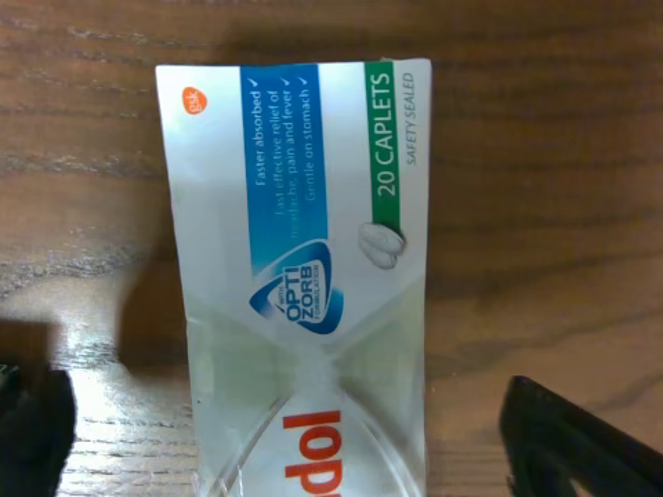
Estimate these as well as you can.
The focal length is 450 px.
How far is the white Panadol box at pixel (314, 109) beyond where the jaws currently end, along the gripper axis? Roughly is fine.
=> Around 0.01 m forward.
